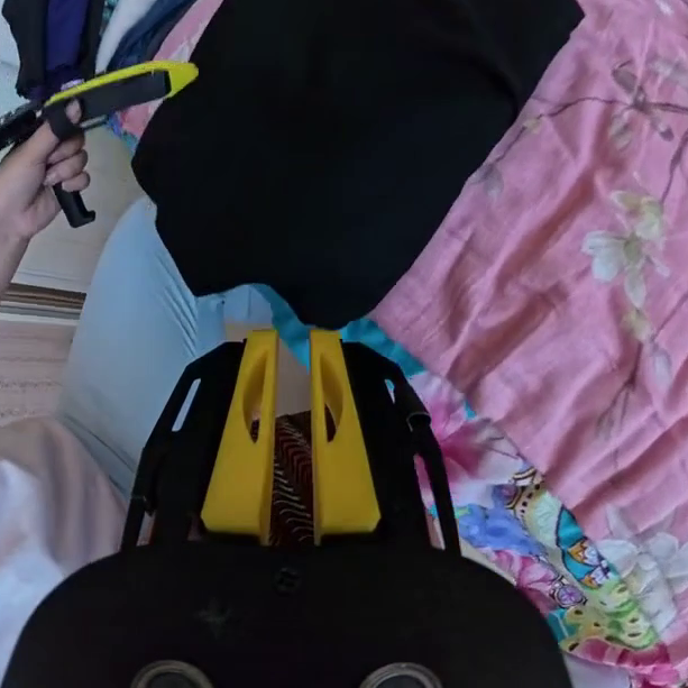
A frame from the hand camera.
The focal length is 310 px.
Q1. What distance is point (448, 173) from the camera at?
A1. 15 cm

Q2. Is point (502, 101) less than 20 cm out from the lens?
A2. yes

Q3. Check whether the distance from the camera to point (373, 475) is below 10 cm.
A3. yes

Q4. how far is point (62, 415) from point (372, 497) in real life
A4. 35 cm

